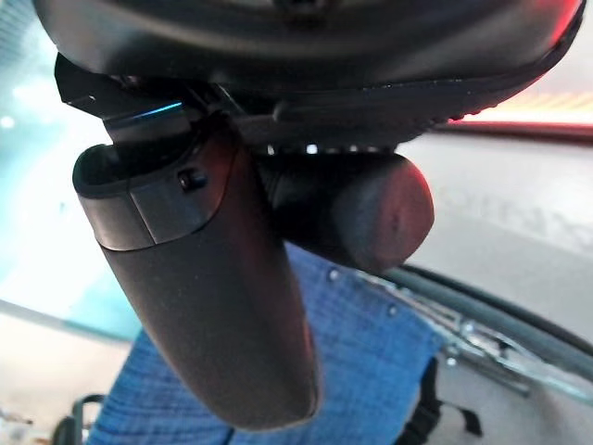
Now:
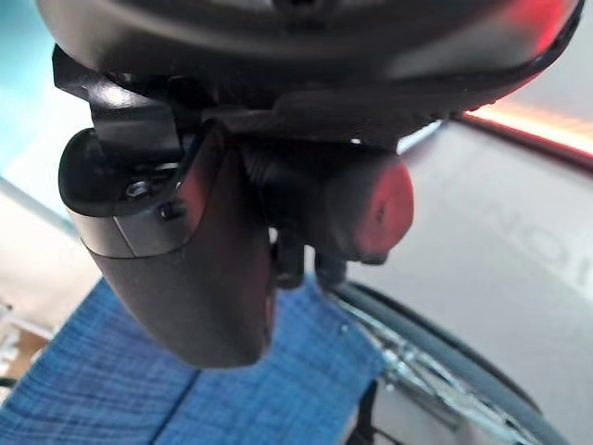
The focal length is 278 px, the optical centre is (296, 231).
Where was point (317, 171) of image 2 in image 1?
moved
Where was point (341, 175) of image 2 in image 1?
moved
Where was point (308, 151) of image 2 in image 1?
moved
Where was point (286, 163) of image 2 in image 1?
moved
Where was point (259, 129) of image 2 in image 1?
on the gripper
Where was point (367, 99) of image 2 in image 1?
on the gripper
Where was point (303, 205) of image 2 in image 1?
moved
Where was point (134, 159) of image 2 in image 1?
on the gripper
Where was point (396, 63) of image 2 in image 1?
on the gripper
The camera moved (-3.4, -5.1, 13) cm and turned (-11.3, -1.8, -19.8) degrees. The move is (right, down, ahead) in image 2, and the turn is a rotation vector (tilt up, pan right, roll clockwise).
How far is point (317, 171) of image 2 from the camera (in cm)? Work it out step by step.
In image 1: it moved, so can't triangulate
Depth ≈ 7.8 cm
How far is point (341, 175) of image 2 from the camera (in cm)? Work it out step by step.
In image 1: it moved, so can't triangulate
Depth ≈ 7.5 cm
